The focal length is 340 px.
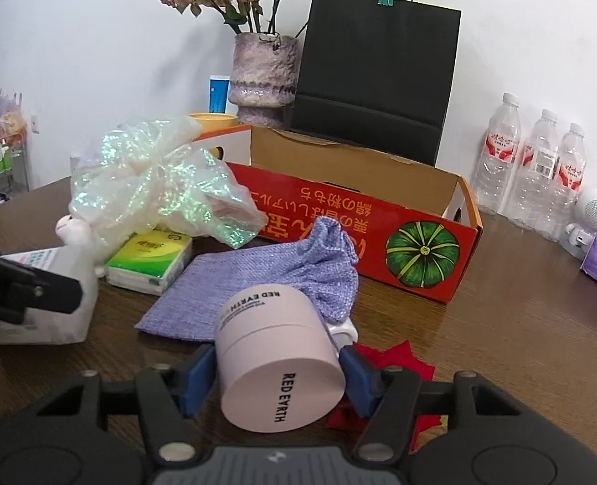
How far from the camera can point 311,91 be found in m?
0.54

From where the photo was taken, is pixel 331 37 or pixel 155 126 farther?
pixel 331 37

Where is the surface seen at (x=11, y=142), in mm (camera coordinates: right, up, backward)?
(-1378, 532, -1156)

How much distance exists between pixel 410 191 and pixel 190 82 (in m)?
0.63

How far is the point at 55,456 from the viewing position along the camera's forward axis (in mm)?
40

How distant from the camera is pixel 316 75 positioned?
1.714 ft

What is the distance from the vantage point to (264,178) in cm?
28.2

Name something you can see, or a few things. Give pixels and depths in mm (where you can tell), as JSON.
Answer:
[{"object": "pink jar", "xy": [279, 354], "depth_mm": 110}, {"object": "red carton", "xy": [368, 225], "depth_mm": 264}, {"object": "red flower", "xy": [398, 359]}, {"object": "purple pouch", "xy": [255, 276]}, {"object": "green tissue pack", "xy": [150, 258], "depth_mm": 230}]

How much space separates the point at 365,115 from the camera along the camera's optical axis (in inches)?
20.18

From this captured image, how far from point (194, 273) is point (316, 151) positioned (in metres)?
0.31

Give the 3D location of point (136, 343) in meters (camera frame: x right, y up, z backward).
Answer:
(-0.097, -0.060, -0.180)

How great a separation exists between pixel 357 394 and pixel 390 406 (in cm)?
3.2

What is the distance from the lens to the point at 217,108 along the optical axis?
659 mm

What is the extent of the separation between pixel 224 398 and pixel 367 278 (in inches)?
7.79

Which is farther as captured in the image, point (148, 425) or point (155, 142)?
point (155, 142)

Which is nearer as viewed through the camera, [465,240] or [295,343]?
[295,343]

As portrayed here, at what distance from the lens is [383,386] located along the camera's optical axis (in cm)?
9.2

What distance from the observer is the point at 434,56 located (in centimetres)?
42.6
